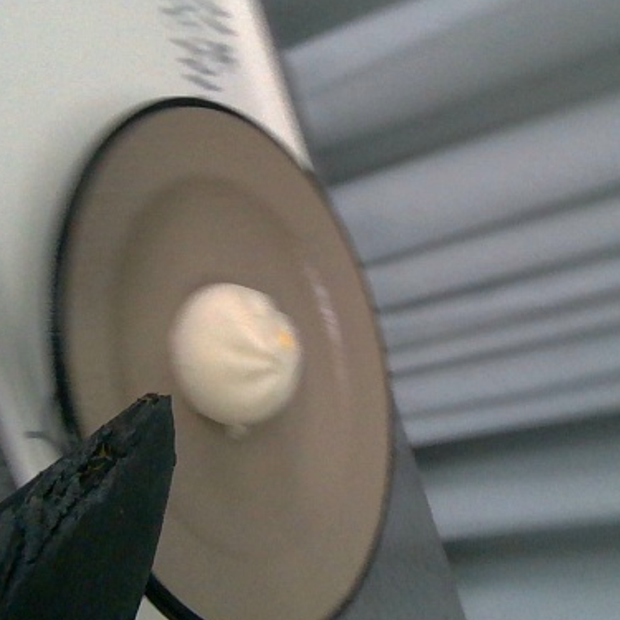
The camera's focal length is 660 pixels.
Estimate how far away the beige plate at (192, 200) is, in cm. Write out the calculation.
Real size ≈ 20.3 cm
Edges: (119, 131), (336, 611)
Apparent size = √((336 − 119)² + (611 − 131)²) = 527 px
Distance from the camera = focal length × real size / apparent size = 660 × 20.3 / 527 = 25.4 cm
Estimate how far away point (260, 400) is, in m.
0.25
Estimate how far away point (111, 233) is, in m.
0.22
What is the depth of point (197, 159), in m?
0.27
